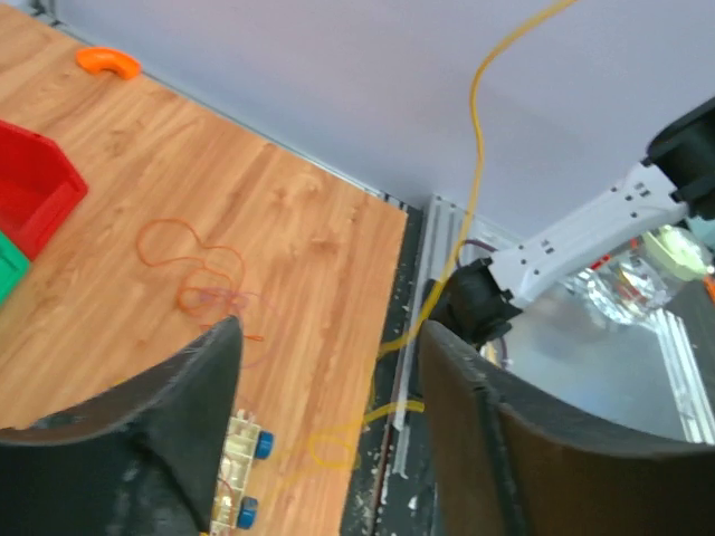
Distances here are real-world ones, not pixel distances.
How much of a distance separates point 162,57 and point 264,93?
0.183m

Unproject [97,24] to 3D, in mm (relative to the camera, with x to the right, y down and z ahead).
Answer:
(-433, -407, 780)

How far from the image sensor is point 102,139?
2.073ft

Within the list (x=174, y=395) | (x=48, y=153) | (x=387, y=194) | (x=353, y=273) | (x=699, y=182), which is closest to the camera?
(x=174, y=395)

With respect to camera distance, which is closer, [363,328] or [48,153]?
[48,153]

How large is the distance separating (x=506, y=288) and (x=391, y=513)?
274 millimetres

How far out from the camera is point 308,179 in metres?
0.771

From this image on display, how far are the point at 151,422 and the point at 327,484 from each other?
1.552 ft

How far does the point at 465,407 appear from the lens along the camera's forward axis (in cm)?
9.6

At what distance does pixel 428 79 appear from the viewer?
0.747 meters

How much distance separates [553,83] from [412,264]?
334mm

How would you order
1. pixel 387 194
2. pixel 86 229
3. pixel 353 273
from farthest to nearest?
1. pixel 387 194
2. pixel 353 273
3. pixel 86 229

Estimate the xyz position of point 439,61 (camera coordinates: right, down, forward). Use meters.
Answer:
(0.121, -0.307, 0.726)

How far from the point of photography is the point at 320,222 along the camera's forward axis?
0.723 m

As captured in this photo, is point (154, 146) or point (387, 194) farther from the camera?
point (387, 194)

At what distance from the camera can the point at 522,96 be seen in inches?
29.11

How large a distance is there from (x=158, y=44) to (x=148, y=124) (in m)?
0.196

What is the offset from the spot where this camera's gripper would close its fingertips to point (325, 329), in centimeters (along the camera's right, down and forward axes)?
(-3.2, 6.0, 46.4)

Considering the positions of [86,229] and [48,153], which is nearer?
[48,153]

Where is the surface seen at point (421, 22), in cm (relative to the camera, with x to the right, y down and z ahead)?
(9.1, -34.9, 69.2)

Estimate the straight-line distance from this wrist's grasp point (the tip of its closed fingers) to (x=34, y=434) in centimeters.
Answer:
9.4

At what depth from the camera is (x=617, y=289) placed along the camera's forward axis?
0.878m

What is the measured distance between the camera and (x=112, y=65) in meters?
0.704

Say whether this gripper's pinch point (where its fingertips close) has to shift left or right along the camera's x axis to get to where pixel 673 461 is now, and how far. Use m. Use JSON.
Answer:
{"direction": "right", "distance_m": 0.037}

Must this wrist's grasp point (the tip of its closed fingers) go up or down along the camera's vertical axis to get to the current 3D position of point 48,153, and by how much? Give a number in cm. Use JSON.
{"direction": "up", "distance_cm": 14.2}

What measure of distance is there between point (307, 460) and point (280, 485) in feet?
0.128

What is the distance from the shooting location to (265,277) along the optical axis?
61.9 cm
